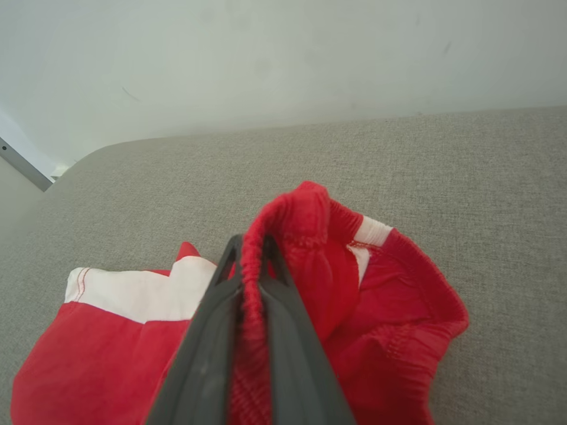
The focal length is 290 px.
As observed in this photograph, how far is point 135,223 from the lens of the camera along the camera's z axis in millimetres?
278

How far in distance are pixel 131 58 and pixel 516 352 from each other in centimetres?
62.9

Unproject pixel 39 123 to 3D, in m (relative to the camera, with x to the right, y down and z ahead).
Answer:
(-0.709, -0.260, 0.772)

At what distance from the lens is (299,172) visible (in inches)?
10.34

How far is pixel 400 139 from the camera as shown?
0.265m

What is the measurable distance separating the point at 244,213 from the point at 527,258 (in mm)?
184

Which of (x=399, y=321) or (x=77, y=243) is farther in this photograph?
(x=77, y=243)

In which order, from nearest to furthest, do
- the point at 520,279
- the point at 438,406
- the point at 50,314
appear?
the point at 438,406 → the point at 520,279 → the point at 50,314

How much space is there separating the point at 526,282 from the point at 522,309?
15 millimetres

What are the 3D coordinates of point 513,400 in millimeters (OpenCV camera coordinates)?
(98, 80, 125)

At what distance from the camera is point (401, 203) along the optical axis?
0.208m

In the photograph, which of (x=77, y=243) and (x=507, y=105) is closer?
(x=77, y=243)

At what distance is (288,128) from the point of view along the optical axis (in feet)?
1.120

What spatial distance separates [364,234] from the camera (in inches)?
5.81

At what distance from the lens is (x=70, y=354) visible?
175 millimetres

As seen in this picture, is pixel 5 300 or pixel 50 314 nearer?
pixel 50 314

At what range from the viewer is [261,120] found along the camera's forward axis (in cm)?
51.4

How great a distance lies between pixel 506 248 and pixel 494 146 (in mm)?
97

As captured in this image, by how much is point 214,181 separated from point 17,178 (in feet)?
3.160

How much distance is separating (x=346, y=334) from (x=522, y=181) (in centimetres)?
15.7

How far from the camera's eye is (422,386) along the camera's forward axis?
0.128m

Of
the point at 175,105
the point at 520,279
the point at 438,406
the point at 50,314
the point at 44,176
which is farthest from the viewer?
the point at 44,176

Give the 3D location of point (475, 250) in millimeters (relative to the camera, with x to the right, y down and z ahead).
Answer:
(109, 22, 172)
